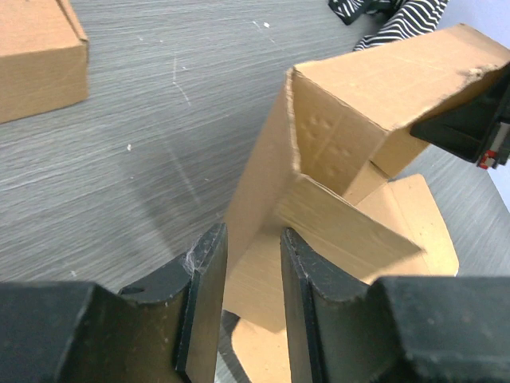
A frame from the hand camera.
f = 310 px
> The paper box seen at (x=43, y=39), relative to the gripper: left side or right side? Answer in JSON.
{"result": "left"}
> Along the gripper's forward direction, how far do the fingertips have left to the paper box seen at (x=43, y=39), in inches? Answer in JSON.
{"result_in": 5}
